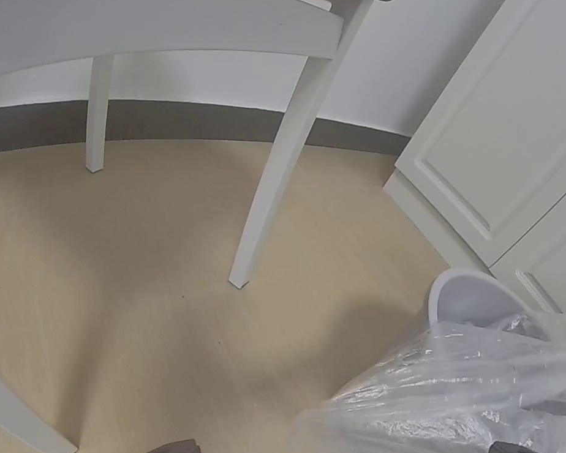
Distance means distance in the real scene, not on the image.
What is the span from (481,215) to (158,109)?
0.78 metres

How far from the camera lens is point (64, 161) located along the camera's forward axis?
1.906 feet

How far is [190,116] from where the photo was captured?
737 millimetres

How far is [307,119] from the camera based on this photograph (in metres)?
0.33

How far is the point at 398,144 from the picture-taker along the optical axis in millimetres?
1165

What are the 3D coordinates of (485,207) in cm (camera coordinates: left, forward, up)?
(-47.6, 66.5, 6.2)

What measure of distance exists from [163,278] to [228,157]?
399mm

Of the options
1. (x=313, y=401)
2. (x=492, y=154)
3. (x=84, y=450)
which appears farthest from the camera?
(x=492, y=154)

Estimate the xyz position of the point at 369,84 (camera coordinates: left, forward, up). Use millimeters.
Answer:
(-239, 897, 429)

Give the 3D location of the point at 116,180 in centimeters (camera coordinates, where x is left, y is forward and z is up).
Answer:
(31.8, 59.1, 9.6)

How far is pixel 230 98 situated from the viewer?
75.5 cm

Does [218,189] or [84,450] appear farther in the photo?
[218,189]

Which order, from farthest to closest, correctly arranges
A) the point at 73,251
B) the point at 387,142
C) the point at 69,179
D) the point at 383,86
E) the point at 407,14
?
the point at 387,142, the point at 383,86, the point at 407,14, the point at 69,179, the point at 73,251

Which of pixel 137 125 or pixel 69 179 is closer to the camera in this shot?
pixel 69 179

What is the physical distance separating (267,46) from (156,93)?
55.9cm

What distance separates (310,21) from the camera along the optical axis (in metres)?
0.22

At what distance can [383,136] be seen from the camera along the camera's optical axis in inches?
43.25

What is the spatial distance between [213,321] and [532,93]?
2.555ft

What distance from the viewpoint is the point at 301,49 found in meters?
0.24

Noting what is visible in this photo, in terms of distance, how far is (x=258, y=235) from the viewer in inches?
16.78

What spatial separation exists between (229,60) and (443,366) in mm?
723

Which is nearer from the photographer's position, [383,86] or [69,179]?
[69,179]

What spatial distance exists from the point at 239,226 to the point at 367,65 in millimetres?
599
